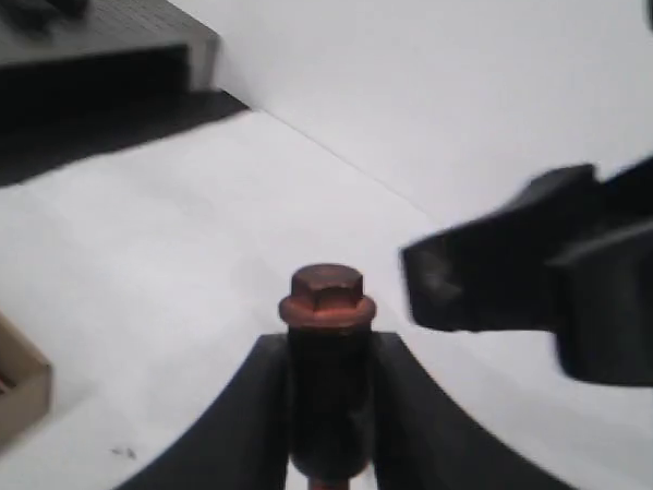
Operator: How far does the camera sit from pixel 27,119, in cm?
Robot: 54.5 centimeters.
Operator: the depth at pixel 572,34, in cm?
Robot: 49.7 centimeters.
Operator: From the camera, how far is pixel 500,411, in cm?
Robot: 47.3 centimeters.
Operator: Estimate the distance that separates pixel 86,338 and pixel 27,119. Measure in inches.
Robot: 11.1 inches.
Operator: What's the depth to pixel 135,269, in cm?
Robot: 45.7 centimeters.
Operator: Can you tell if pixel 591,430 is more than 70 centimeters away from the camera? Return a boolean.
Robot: False
